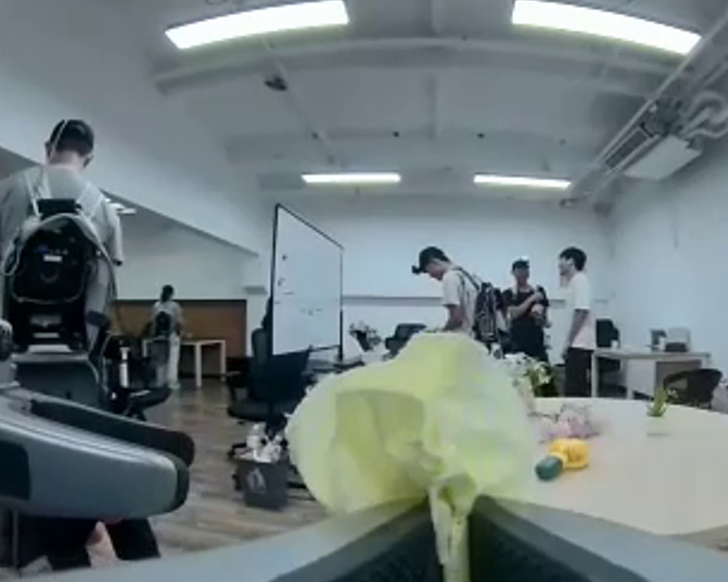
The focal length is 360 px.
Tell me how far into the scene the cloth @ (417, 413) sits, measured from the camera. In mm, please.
Estimated at 103 millimetres.
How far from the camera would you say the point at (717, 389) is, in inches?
Depth: 86.9 inches.
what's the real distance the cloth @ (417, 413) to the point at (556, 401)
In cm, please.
Straight line: 131.9 centimetres.
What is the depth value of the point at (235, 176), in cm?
It's roughly 546.8 centimetres from the lens.
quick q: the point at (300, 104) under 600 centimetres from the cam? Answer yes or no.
Yes.
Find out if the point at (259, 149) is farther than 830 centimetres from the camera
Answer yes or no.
No.
